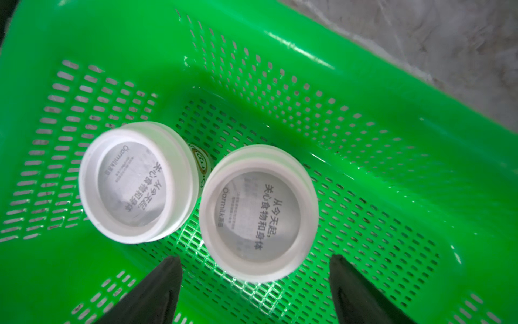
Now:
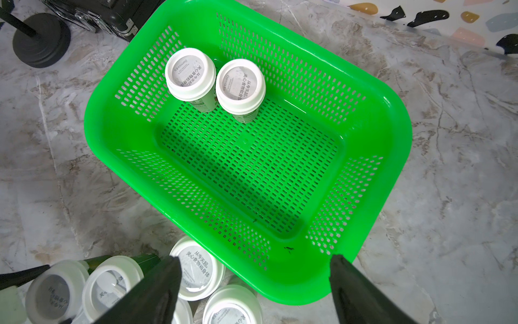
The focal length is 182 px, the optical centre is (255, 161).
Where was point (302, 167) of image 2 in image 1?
hidden
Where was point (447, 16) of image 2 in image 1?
out of view
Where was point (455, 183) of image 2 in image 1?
out of view
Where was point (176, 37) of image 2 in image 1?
[96, 79]
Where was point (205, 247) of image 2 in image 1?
out of view
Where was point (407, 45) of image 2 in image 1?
out of view
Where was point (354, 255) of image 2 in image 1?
out of view
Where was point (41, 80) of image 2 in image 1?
out of view
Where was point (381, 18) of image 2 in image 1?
out of view
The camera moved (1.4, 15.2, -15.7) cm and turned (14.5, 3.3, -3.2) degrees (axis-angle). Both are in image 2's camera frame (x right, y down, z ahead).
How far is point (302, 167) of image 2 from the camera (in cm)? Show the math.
Same point in image 1: hidden, so can't triangulate
Depth by eye ≈ 30.0 cm
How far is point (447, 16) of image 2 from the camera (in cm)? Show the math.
Same point in image 1: out of view, so can't triangulate
Depth by eye ≈ 32.0 cm
